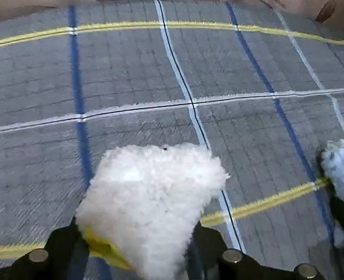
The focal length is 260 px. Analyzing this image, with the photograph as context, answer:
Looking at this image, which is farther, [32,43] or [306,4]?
[306,4]

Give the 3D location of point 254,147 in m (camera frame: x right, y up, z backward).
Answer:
(0.079, -0.007, -0.236)

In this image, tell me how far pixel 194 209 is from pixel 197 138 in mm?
135

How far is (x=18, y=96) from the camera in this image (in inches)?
8.20

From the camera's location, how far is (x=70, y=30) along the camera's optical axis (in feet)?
0.809

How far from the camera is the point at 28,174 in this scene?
17.9 cm

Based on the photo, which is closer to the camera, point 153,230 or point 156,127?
point 153,230

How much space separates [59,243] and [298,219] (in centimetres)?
20.5

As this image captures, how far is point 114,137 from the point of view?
21.0 centimetres

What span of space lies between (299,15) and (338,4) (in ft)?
0.394

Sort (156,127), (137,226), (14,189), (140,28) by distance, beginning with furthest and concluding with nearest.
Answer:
(140,28), (156,127), (14,189), (137,226)

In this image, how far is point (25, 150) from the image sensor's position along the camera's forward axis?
187 mm

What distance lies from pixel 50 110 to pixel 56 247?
0.533ft

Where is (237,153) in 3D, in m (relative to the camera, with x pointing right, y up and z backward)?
(0.059, -0.012, -0.228)

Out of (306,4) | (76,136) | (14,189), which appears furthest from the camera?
(306,4)

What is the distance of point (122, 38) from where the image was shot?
260 millimetres

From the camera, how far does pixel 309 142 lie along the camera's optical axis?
25.4cm

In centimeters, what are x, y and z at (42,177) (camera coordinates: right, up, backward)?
(-10.0, -3.0, -18.1)

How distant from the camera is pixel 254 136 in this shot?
0.794ft

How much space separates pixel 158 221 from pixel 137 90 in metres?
0.171

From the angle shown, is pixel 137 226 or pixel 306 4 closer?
pixel 137 226

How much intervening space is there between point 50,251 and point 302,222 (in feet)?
0.698

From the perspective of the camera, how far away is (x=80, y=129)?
208mm
